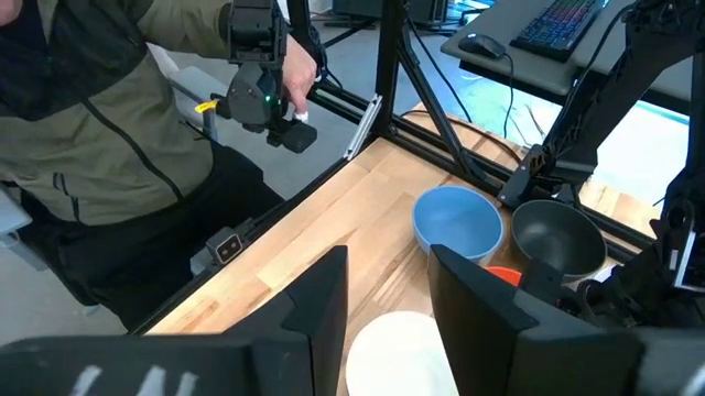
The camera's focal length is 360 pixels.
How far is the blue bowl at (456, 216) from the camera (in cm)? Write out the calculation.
Real span ~ 14.7 cm
Edges: (413, 214), (502, 230)
Span in pixels = sqrt((502 - 413)**2 + (230 - 214)**2) = 90 px
Depth = focal length * real span / span in pixels = 360 * 14.7 / 90 = 58.8 cm
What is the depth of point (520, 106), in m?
1.04
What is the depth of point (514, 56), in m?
0.97
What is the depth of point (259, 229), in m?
0.65
